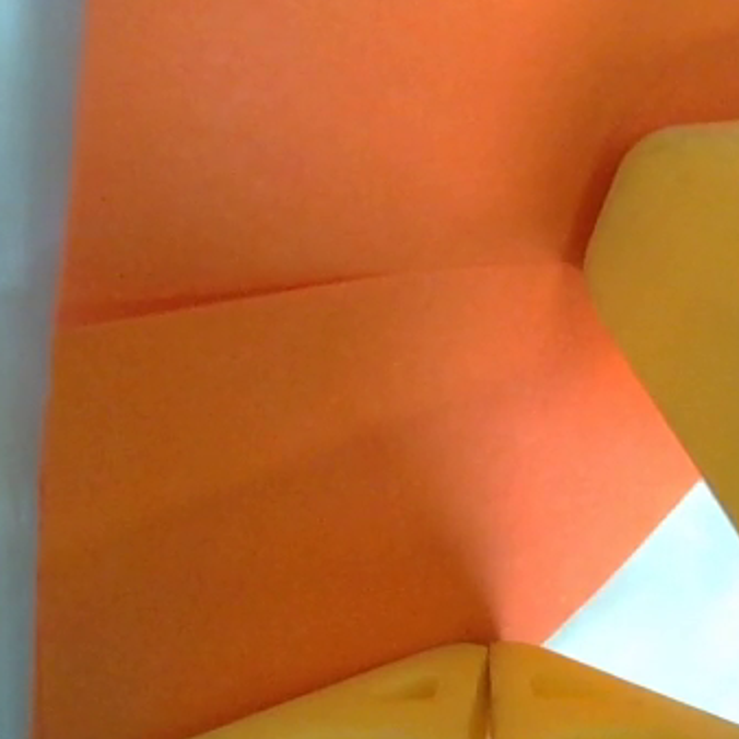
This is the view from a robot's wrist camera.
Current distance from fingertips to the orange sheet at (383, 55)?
7 cm

